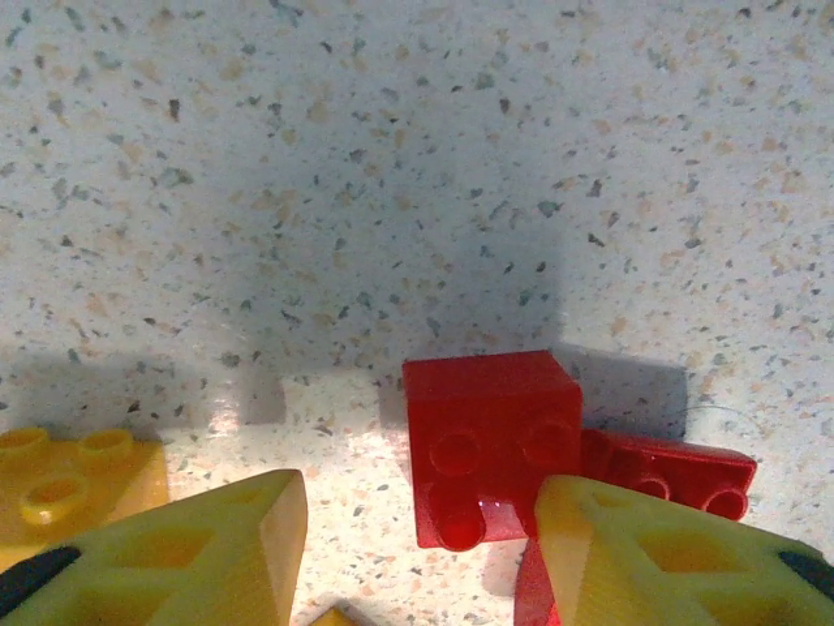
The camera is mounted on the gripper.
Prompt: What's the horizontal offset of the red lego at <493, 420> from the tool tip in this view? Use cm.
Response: For the red lego at <493, 420>: 1.2cm right.

